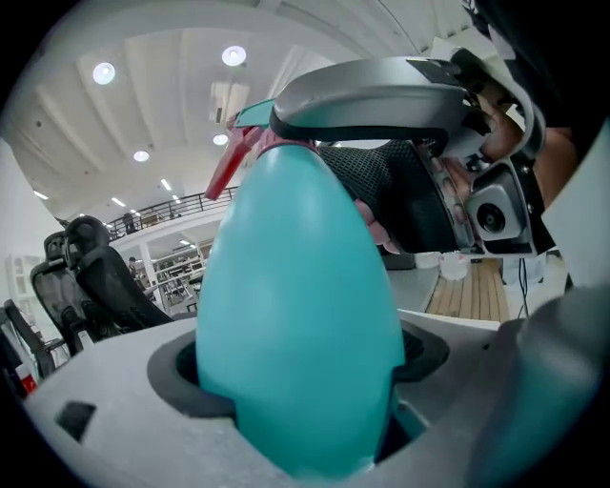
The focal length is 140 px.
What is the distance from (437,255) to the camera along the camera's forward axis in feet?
4.085

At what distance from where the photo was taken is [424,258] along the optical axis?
4.363 feet

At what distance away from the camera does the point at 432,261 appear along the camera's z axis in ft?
4.177

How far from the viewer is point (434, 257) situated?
4.130 feet

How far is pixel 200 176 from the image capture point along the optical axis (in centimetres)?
483.0

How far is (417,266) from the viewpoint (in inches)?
56.62

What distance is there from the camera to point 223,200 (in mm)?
5392
